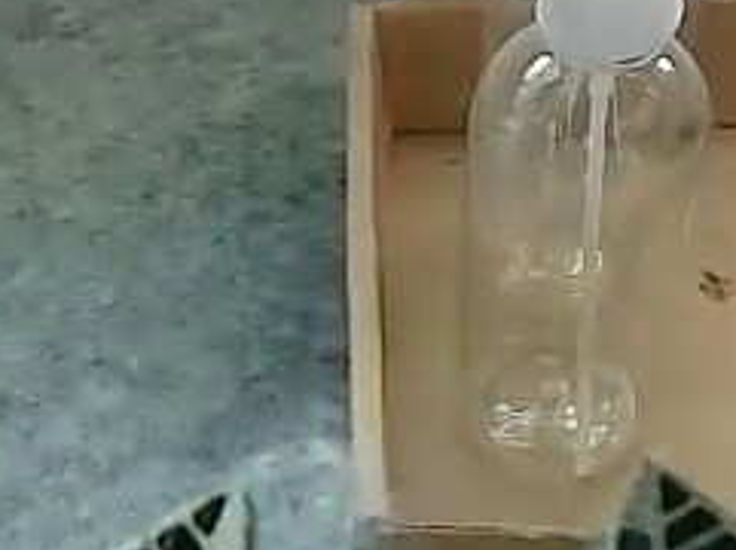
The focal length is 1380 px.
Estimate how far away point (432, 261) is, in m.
0.33
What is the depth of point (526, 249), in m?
0.25
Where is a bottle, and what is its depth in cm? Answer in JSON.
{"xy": [590, 105], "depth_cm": 22.2}
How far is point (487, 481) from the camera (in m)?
0.29
